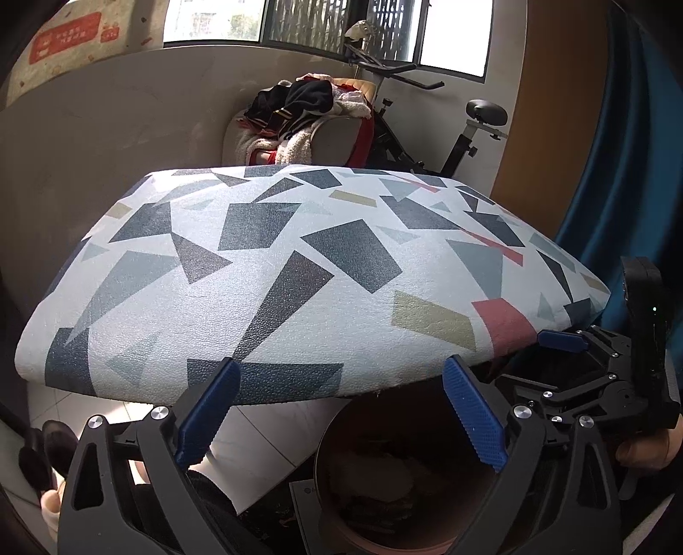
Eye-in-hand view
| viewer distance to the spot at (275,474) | 48.7 cm. |
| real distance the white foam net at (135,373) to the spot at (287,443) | Not in view. |
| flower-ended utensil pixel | No flower-ended utensil visible. |
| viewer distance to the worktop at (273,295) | 24.1 cm. |
